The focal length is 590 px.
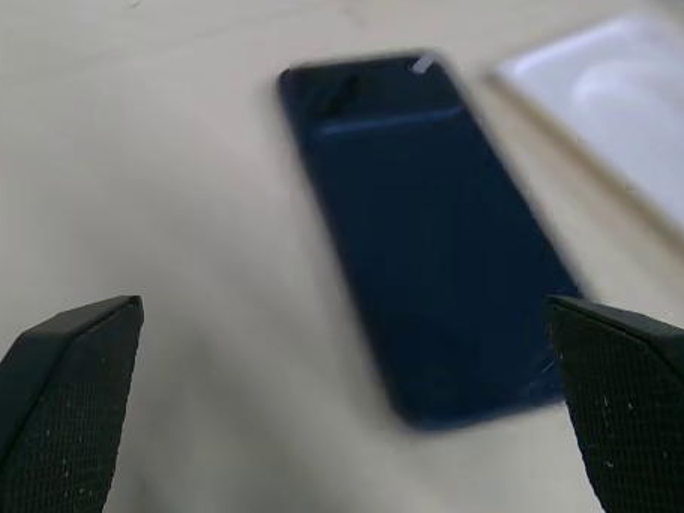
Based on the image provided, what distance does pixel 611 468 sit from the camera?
0.085 metres

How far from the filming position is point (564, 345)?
10.0 centimetres

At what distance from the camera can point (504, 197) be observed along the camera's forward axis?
222 millimetres

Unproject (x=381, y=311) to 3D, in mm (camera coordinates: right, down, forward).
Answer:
(12, 17, 181)

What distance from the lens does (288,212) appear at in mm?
207

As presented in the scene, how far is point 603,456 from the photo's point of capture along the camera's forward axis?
0.288 feet

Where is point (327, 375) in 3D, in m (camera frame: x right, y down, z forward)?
(-0.004, 0.035, 0.171)

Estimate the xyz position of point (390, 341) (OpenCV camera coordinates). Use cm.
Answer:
(1.4, 2.5, 17.5)

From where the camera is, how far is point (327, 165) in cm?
21.3

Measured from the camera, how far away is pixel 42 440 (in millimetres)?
61

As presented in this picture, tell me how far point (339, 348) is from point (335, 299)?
18mm

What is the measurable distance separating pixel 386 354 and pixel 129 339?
0.093 meters

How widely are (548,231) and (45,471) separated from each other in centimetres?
19.2

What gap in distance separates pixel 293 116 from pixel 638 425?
0.580 feet

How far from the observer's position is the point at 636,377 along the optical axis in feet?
0.260

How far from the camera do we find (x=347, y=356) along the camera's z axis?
176 mm
